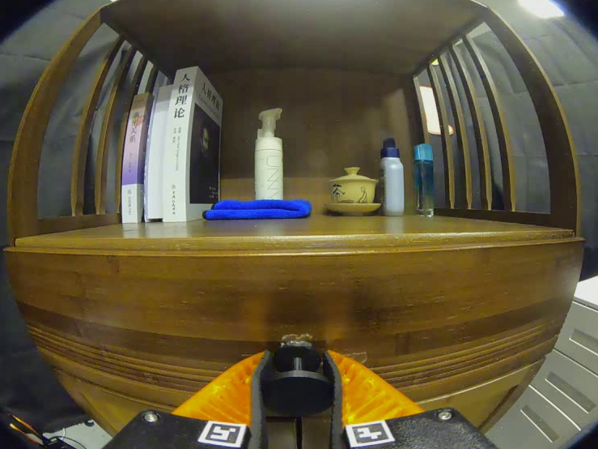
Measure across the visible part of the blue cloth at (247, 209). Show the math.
True size ≈ 14.2 cm
Opposite edges: (207, 210), (311, 209)
Size in pixels = √((311 - 207)² + (210 - 209)²) = 104 px
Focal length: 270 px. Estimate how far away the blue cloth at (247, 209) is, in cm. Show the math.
Depth = focal length × true size / size in pixels = 270 × 14.2 / 104 = 36.9 cm
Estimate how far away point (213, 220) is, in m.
0.337
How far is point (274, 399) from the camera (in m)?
0.112
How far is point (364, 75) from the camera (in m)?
0.449
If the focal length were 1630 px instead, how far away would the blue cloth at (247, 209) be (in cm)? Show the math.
Depth = focal length × true size / size in pixels = 1630 × 14.2 / 104 = 222.6 cm
